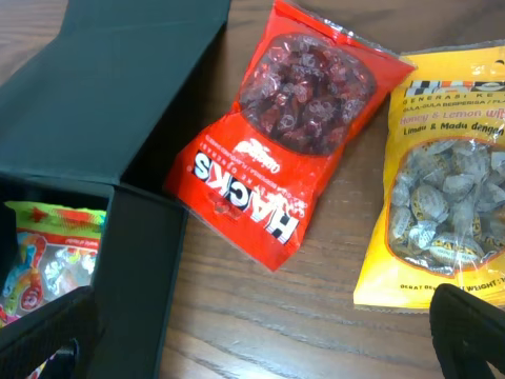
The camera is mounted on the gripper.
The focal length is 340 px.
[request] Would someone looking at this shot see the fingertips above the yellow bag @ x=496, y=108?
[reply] no
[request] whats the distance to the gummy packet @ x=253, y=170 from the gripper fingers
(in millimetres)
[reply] 138mm
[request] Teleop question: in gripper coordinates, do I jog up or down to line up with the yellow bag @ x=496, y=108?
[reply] up
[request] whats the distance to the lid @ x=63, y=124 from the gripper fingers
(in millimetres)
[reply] 219mm
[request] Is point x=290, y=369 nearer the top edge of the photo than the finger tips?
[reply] no
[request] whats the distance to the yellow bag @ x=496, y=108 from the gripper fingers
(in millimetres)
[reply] 176mm
